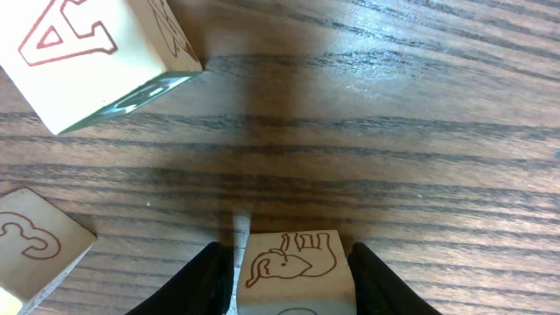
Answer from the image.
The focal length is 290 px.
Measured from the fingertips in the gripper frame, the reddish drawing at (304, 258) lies 0.8 centimeters to the right, 1.1 centimeters up and 1.0 centimeters back.
